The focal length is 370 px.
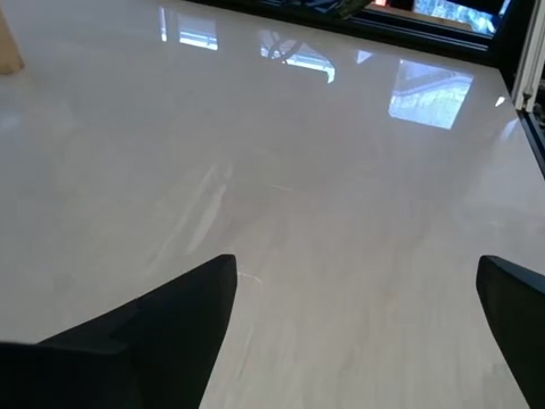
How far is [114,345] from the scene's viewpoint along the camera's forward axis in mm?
61

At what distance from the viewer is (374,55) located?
436 mm

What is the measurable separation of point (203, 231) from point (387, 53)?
0.35m

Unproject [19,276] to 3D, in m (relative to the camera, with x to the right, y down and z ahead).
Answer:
(-0.127, 0.037, 0.199)

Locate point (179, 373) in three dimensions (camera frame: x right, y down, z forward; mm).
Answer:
(-19, 35, 78)

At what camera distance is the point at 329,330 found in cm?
18.6

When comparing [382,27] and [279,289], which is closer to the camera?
[279,289]

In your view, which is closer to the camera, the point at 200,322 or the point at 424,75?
the point at 200,322

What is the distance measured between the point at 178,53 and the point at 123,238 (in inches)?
9.58

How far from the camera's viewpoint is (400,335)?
185 millimetres

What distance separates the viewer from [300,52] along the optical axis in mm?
421

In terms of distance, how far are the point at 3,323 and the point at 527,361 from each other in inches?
8.26

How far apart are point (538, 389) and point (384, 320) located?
11.9cm

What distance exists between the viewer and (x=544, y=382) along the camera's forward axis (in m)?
0.07

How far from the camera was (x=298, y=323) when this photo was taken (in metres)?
0.19

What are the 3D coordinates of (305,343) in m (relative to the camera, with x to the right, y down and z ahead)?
(0.017, 0.069, 0.180)

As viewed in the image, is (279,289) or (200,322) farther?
(279,289)

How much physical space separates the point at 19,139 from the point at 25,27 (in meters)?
0.20

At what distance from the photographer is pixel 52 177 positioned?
25.1 centimetres

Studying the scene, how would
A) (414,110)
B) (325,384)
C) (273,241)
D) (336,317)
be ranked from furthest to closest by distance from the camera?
(414,110)
(273,241)
(336,317)
(325,384)

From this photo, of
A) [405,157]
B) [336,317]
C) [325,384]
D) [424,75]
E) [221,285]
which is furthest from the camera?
[424,75]

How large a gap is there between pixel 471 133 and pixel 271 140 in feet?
0.63

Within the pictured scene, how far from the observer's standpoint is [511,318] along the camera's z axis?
0.268 ft
